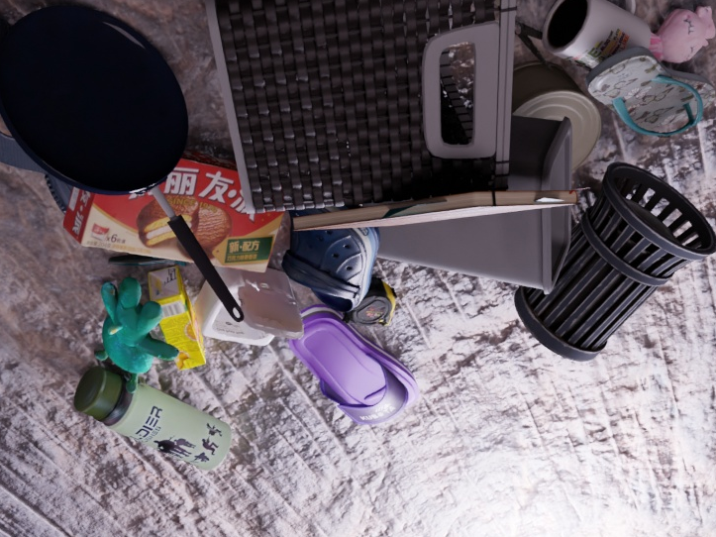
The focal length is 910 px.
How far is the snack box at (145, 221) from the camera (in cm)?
99.8
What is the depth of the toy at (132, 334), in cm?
113.7
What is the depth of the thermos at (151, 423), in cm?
127.0
